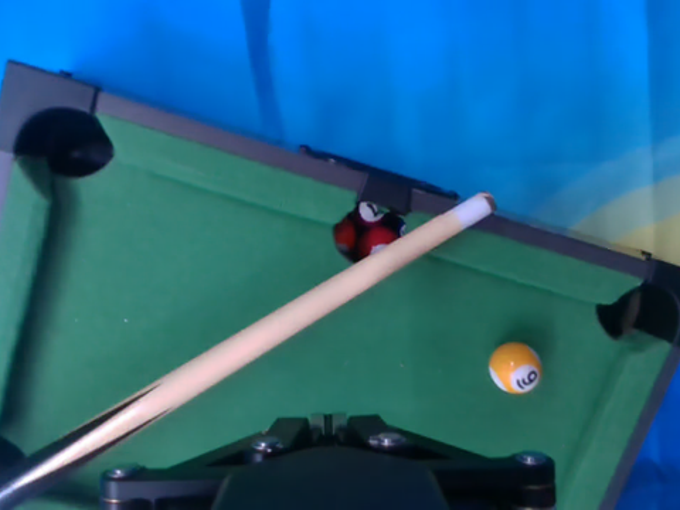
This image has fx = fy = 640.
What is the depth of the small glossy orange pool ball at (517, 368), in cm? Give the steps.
True size ~ 2.5 cm
Opposite edges: (489, 368), (541, 368)
Size in pixels = 541 - 489 = 52 px
Distance from the camera = focal length * true size / size in pixels = 640 * 2.5 / 52 = 30.8 cm
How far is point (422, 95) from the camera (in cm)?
36.0
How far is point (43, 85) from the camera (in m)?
0.274
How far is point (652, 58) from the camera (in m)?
0.368
